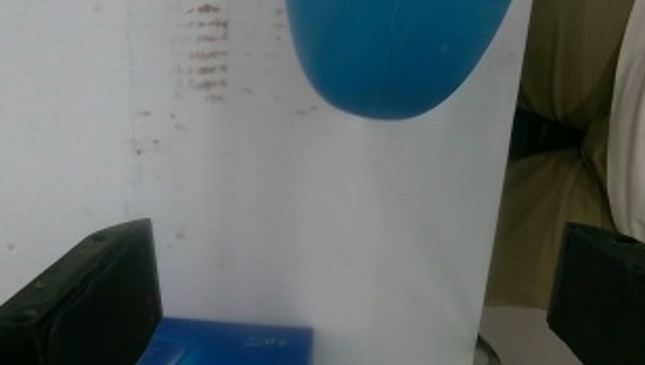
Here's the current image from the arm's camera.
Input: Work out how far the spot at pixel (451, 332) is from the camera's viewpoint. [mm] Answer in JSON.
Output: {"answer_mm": 382}
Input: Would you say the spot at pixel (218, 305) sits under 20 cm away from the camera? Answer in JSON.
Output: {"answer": false}
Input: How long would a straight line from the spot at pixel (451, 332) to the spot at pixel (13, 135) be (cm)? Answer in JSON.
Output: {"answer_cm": 40.3}
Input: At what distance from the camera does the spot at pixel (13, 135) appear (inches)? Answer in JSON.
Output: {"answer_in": 14.7}
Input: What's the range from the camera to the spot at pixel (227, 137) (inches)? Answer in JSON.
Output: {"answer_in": 14.3}
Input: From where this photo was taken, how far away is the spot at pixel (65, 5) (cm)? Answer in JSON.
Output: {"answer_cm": 35.6}
